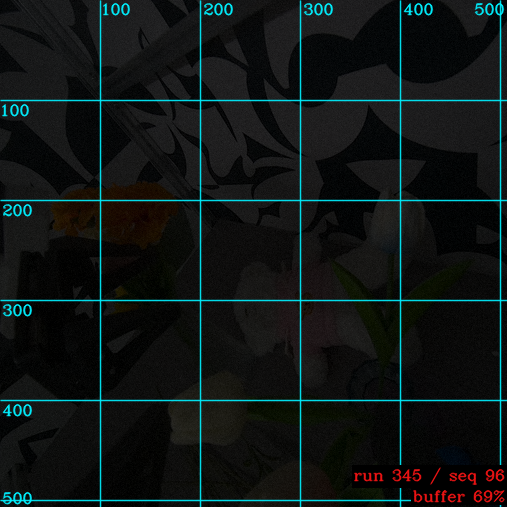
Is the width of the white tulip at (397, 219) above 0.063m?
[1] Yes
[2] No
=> [2]
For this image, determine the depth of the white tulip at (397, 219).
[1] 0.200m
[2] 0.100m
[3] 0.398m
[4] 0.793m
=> [1]
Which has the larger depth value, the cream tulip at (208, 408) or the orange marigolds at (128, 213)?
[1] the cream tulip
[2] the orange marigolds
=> [2]
